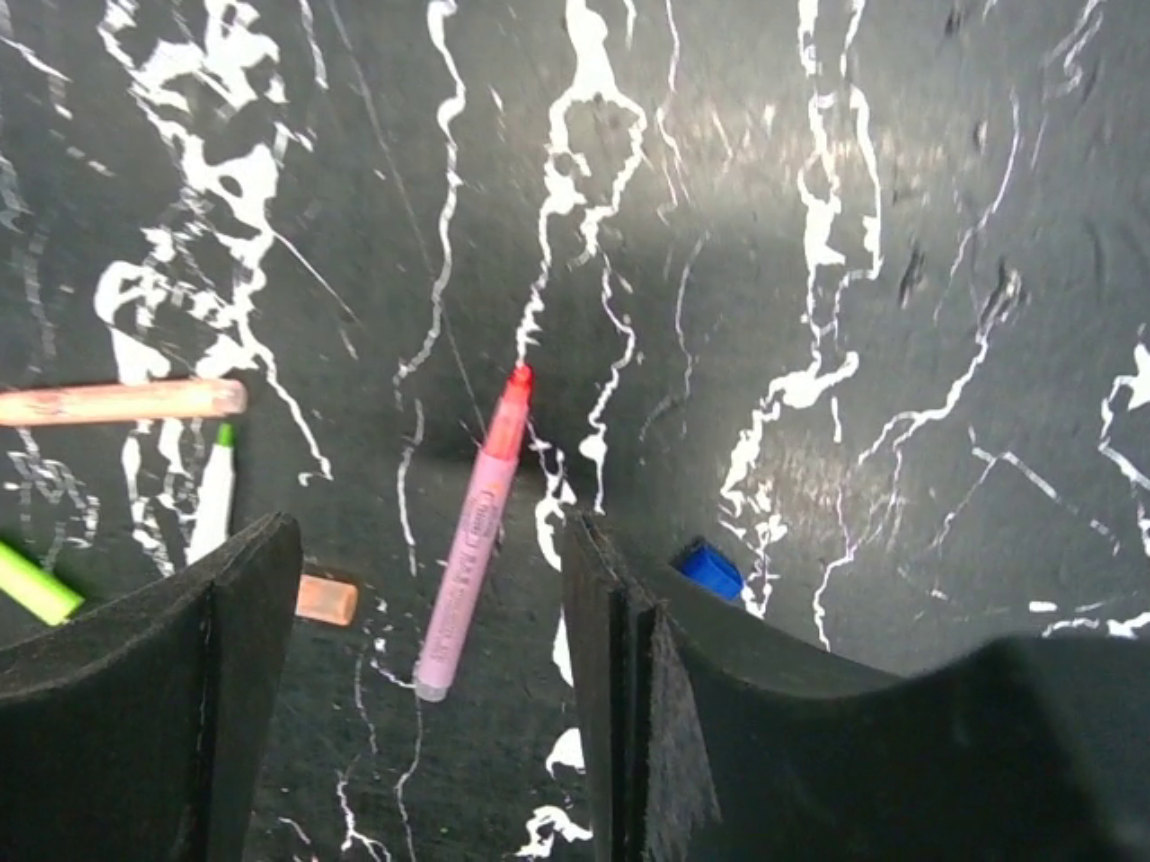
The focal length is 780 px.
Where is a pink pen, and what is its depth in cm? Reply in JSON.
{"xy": [505, 439], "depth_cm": 21.3}
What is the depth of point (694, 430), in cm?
21.0
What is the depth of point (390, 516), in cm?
23.4
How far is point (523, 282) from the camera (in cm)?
21.0
